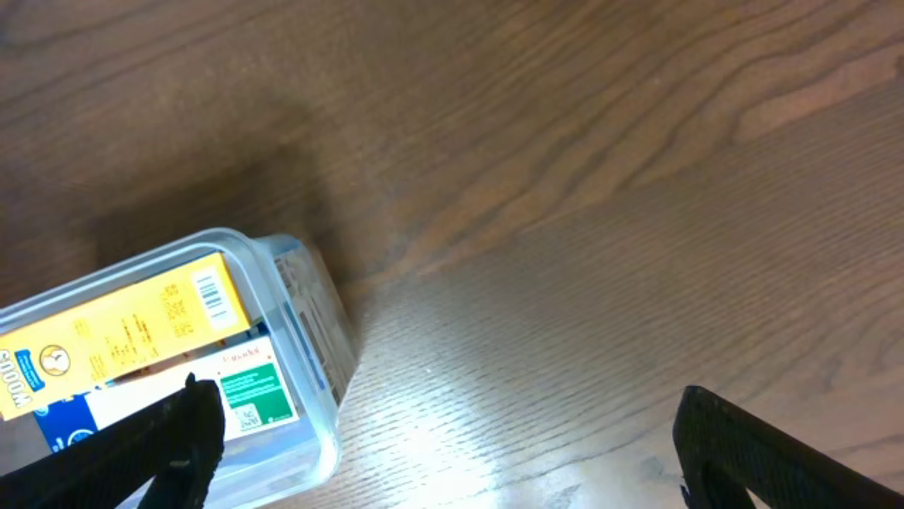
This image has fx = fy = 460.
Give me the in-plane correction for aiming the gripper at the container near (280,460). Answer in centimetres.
Left: 9.5 cm / down: 14.2 cm
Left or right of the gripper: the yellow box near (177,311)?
Left
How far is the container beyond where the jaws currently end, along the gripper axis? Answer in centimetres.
11.3 cm
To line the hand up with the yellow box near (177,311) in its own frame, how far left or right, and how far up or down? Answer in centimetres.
Left: 13.1 cm / down: 4.5 cm
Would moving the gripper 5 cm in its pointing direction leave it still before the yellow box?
Yes
